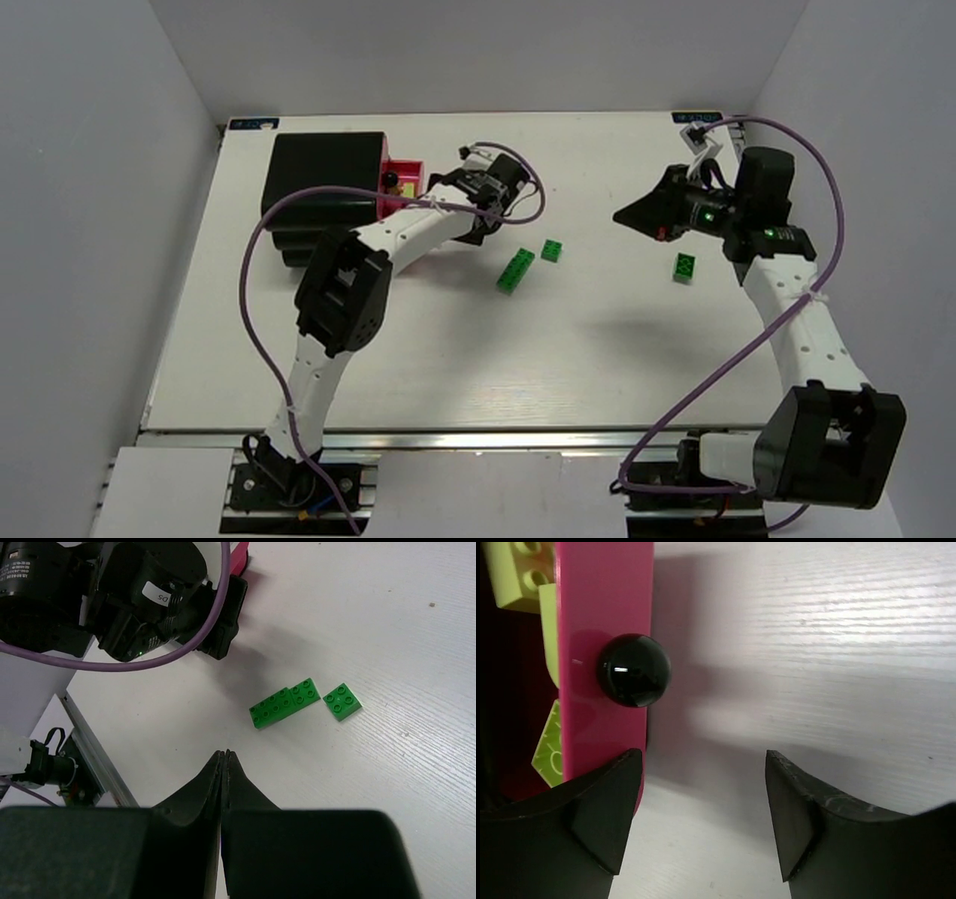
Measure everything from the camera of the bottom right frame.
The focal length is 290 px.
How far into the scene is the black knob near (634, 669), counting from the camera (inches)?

5.0 in

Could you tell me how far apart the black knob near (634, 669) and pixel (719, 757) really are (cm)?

11.0 cm

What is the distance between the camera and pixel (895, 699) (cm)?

15.7 cm

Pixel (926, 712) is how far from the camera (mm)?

152 mm

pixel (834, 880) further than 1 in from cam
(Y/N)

Y

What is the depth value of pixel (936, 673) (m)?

0.147 m

